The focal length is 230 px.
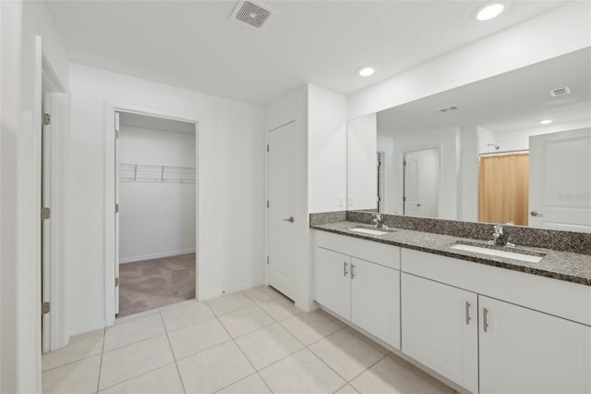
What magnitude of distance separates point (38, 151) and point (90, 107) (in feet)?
3.70

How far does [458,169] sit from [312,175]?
4.32 feet

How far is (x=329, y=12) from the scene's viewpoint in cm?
151

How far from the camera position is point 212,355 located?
182cm

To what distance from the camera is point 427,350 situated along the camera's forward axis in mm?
1551

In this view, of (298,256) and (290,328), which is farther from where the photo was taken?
(298,256)

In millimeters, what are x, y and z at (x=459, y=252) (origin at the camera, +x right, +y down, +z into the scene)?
(971, 331, 1392)

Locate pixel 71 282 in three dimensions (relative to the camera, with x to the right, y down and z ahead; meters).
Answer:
(-1.99, 0.76, 2.09)

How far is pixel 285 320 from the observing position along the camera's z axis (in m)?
2.32

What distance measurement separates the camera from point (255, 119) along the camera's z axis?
10.3ft

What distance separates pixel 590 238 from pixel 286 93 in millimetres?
2721

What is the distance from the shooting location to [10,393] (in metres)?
1.06

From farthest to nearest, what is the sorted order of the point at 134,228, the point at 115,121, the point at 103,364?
1. the point at 134,228
2. the point at 115,121
3. the point at 103,364

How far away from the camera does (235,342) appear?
6.50 feet

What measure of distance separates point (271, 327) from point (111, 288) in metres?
1.57

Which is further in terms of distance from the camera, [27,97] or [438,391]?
[438,391]

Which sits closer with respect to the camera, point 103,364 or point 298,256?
point 103,364

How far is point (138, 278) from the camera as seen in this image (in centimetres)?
341

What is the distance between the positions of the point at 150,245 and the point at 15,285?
11.9 ft

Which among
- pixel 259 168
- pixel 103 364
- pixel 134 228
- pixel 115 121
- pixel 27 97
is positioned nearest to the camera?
pixel 27 97

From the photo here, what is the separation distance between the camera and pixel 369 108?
2.54 metres

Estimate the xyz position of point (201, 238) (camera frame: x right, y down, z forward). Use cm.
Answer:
(-110, 48, 275)

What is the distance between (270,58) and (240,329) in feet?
8.01
